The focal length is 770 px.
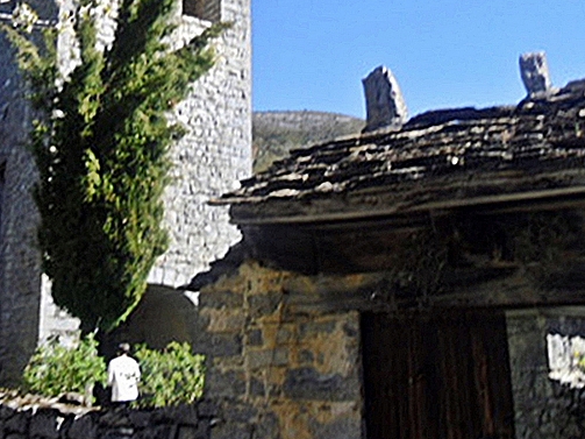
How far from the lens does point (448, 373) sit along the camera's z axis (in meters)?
4.64

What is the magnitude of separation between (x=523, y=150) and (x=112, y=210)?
235 inches

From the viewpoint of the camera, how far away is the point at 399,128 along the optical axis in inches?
211

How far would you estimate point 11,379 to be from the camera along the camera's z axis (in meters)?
11.2

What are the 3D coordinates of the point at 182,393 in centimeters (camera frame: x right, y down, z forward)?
(-117, 183, 814)

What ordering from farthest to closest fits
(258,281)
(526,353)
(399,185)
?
1. (526,353)
2. (258,281)
3. (399,185)

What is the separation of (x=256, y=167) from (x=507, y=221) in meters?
16.4

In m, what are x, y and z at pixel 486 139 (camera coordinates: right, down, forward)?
(1.11, -0.46, 4.46)

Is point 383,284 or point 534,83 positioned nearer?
point 383,284

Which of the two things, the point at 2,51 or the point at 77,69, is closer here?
the point at 77,69

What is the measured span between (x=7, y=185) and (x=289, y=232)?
896cm

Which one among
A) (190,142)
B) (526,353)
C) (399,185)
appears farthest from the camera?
(190,142)

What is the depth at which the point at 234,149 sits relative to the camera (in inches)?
537

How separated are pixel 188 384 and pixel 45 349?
9.92 feet

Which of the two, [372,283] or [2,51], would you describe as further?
[2,51]

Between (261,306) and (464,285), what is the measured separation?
133 centimetres

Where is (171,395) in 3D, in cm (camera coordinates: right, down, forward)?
(-126, 183, 804)

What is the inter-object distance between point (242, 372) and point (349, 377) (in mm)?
741

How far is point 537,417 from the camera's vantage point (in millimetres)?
8927

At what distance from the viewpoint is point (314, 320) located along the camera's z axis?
4865 mm

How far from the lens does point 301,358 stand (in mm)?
4867

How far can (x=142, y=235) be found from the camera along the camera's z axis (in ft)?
30.4

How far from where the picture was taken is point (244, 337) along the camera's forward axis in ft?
16.5
